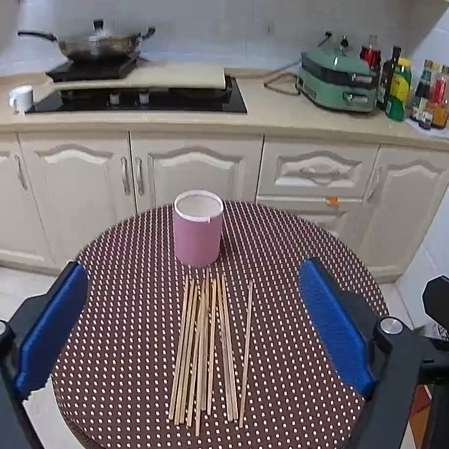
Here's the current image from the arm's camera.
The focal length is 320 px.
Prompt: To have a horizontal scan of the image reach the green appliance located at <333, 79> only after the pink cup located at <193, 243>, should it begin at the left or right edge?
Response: Left.

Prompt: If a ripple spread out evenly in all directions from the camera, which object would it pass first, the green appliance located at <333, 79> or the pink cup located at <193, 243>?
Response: The pink cup.

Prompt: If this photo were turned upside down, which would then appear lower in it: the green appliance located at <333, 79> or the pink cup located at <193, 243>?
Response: The green appliance.

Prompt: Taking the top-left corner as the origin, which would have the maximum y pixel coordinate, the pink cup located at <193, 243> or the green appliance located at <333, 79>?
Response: The pink cup.

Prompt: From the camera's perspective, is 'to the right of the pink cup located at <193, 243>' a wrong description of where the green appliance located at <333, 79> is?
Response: No.

